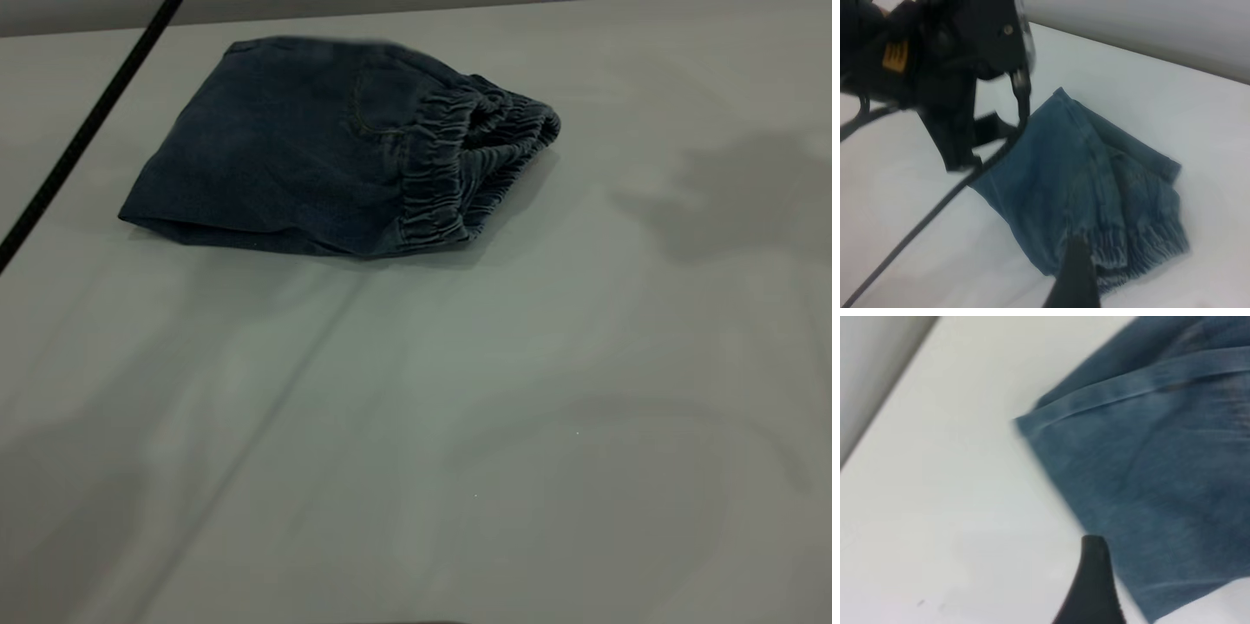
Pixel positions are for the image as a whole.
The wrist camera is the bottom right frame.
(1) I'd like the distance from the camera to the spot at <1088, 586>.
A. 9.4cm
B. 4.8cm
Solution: A. 9.4cm
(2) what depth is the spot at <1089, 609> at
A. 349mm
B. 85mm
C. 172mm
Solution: B. 85mm
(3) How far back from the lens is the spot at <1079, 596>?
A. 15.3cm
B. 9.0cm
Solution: B. 9.0cm
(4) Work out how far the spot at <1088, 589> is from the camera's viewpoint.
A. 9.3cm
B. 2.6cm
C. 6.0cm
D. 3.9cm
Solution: A. 9.3cm
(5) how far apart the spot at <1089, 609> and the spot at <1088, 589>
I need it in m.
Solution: 0.008m
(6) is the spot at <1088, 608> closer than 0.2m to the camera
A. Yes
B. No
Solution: A. Yes
